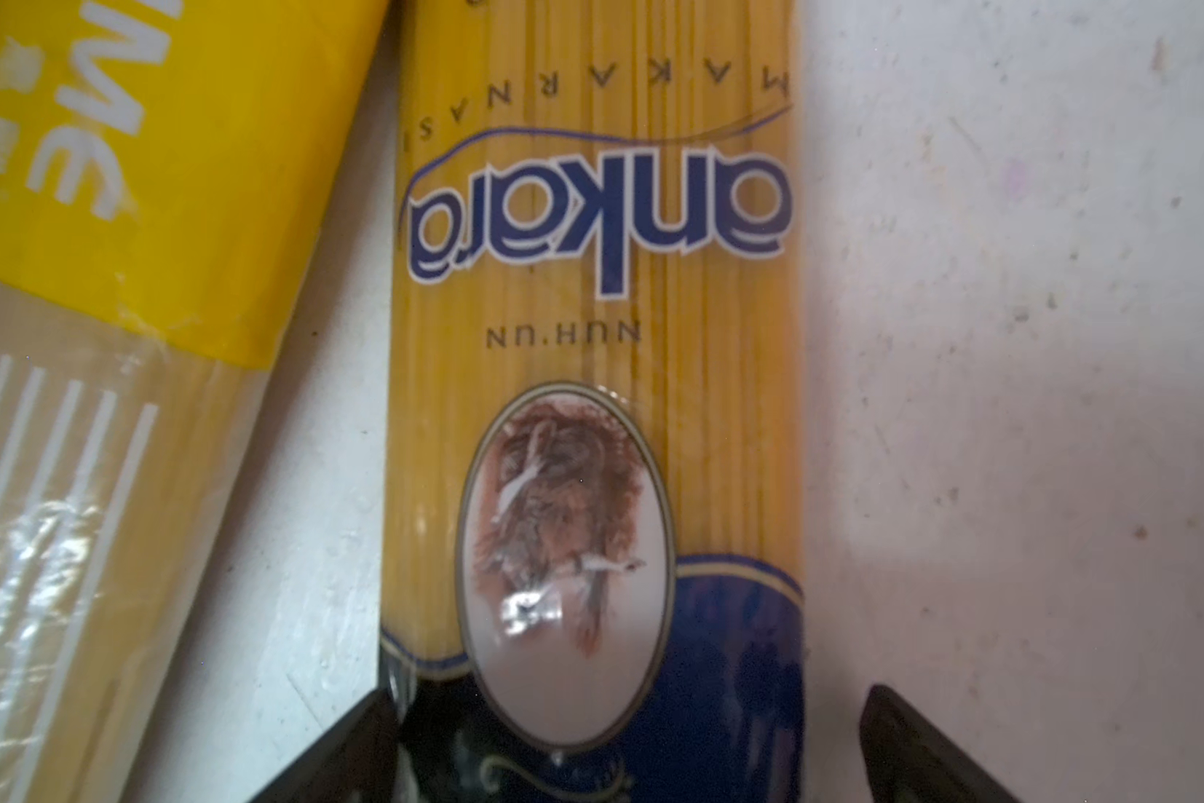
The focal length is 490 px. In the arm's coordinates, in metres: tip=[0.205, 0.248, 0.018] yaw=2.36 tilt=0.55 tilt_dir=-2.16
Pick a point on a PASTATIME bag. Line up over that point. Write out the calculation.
PASTATIME bag: at (140, 189)
Where the gripper would land: (630, 715)
Gap right in the picture ≈ -0.087 m
Gap up in the picture ≈ 0.090 m
Picture right, in the arm's axes = (cos(yaw), sin(yaw)) = (cos(2.36), sin(2.36)) = (-0.710, 0.704)
Picture up, in the arm's axes = (-sin(yaw), cos(yaw)) = (-0.704, -0.710)
Move = gap right × picture right + gap up × picture up = -0.087 × (-0.710, 0.704) + 0.090 × (-0.704, -0.710) = (-0.002, -0.125) m
New position = tip + move = (0.205, 0.248) + (-0.002, -0.125) = (0.203, 0.123) m
Distance to move = √((-0.002)² + (-0.125)²) = 0.125 m
Lined up before moving (within 0.02 m)? 0.125 ≥ 0.02, so no
